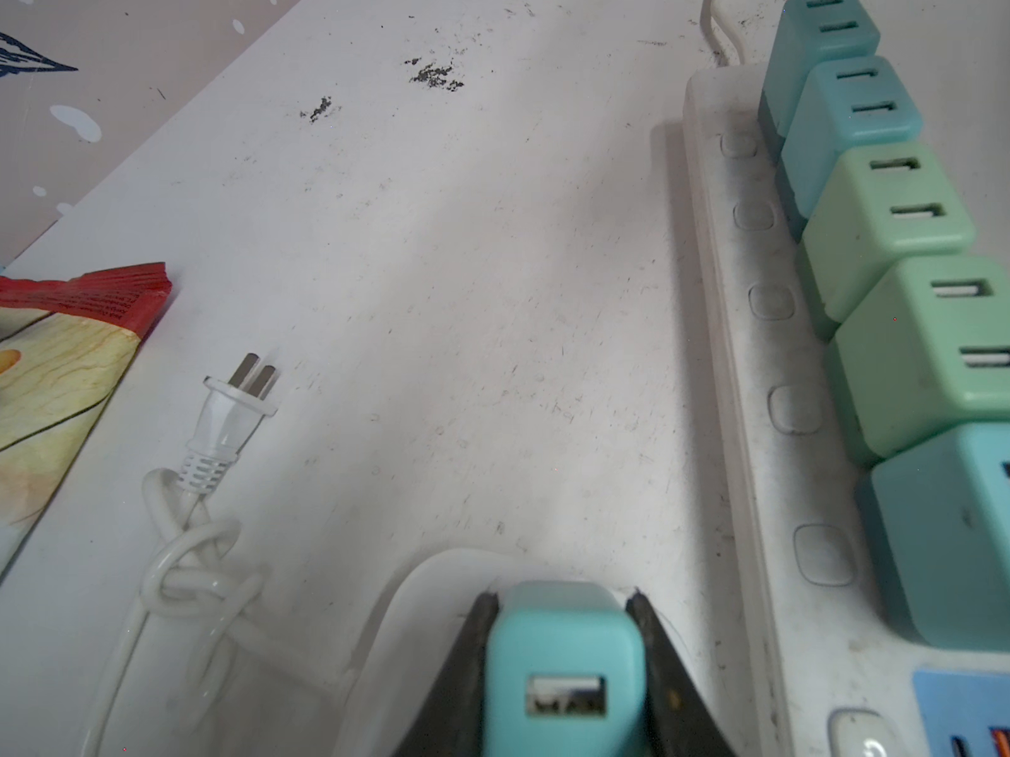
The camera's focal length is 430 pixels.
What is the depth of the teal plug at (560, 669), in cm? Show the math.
Actual size ≈ 2.5 cm
Edge pixels: (485, 669), (645, 669)
Size in pixels = 645 − 485 = 160 px
Depth = focal length × actual size / size in pixels = 430 × 2.5 / 160 = 6.7 cm
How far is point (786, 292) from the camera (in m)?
0.16
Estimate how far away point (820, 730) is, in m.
0.11
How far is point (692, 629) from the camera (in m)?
0.14
